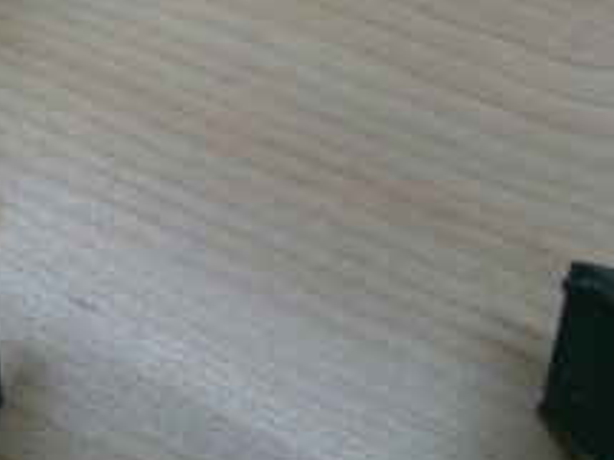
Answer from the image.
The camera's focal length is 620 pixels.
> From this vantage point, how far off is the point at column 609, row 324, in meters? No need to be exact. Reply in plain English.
The estimated depth of the point at column 609, row 324 from the camera is 0.08 m.
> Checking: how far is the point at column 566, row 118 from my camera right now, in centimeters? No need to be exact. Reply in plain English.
Looking through the camera, the point at column 566, row 118 is about 14 cm away.
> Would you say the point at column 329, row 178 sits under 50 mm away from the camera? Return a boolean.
False
